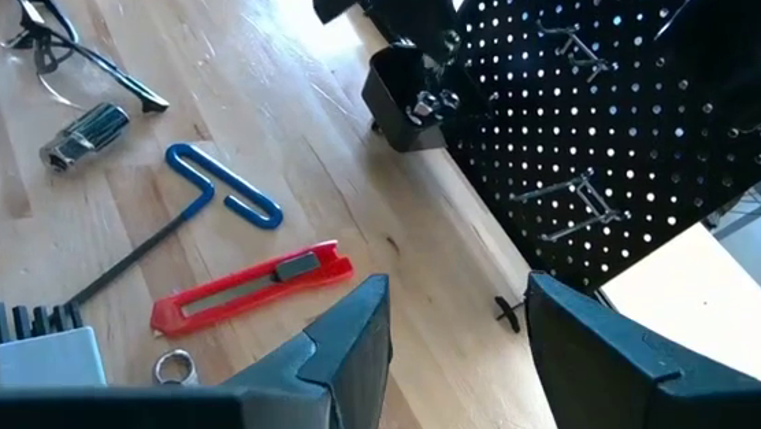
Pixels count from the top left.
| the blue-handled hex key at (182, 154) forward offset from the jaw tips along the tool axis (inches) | 10.1 |
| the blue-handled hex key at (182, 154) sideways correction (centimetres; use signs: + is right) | -20.4 |
